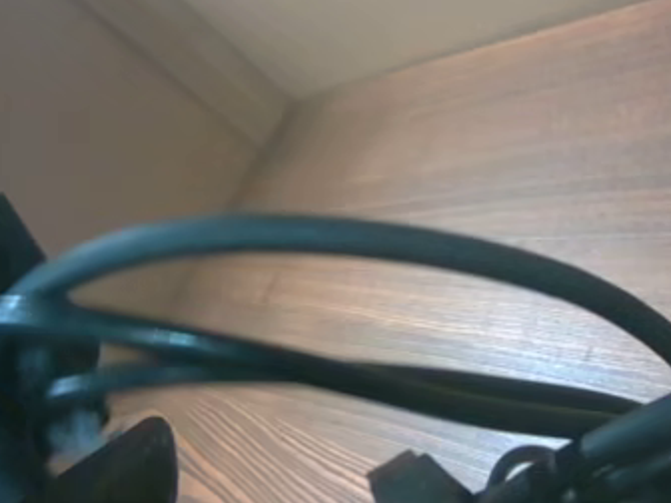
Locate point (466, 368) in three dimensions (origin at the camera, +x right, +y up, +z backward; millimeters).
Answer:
(110, -97, -537)

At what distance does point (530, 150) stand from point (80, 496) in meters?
0.606

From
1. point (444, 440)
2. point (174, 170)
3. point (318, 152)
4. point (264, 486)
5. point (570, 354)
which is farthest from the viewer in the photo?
point (174, 170)

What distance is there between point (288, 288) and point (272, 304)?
1.15 inches

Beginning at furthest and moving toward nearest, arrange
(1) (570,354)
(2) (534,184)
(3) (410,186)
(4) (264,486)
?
(3) (410,186) → (4) (264,486) → (2) (534,184) → (1) (570,354)

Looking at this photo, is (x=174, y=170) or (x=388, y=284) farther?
(x=174, y=170)

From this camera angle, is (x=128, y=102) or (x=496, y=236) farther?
(x=128, y=102)

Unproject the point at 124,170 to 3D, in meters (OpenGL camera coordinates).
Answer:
(-0.315, 0.124, -1.010)

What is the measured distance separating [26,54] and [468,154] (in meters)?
0.665

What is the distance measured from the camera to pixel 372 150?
0.851m

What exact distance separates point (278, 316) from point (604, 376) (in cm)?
43.8

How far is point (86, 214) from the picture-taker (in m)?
0.984

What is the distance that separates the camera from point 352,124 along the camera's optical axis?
3.072ft

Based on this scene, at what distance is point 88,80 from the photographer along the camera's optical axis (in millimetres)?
993

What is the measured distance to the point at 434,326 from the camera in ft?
1.940

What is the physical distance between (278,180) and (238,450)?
0.443 metres

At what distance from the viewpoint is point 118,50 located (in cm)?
101.2

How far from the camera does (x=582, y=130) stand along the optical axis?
58.4 centimetres

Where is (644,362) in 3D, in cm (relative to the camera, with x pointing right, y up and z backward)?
(20.9, -7.5, -42.3)

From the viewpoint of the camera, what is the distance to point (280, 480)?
2.075 ft

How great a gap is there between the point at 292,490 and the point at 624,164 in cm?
41.6

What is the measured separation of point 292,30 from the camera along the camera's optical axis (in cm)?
97.2

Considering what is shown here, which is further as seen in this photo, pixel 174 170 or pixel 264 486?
pixel 174 170
